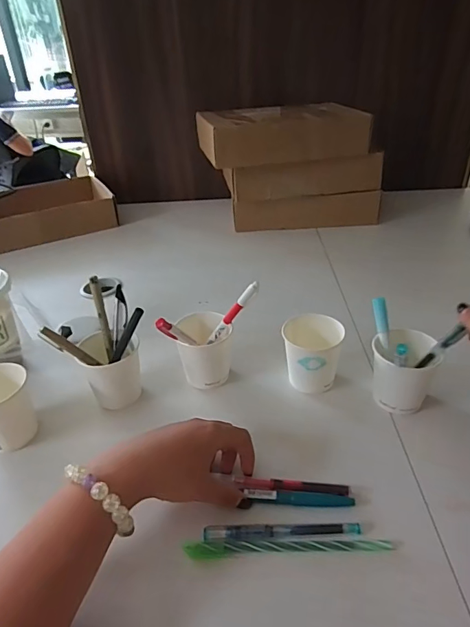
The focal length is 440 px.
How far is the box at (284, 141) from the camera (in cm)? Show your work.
Edges: (198, 142), (371, 129)
Physical size across the view ~ 33.6 cm
Size in the image = sqrt((371 - 198)**2 + (142 - 129)**2) = 173 px
Distance = focal length * physical size / size in the image = 440 * 33.6 / 173 = 85.5 cm
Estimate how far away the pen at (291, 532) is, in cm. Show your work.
Edges: (202, 533), (360, 529)
Physical size across the view ~ 13.3 cm
Size in the image = sqrt((360 - 202)**2 + (533 - 529)**2) = 158 px
Distance = focal length * physical size / size in the image = 440 * 13.3 / 158 = 37.0 cm
